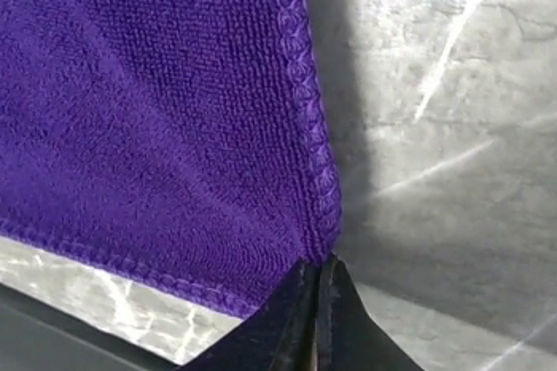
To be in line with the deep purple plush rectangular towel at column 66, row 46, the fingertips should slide six centimetres left.
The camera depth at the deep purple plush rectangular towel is fifteen centimetres.
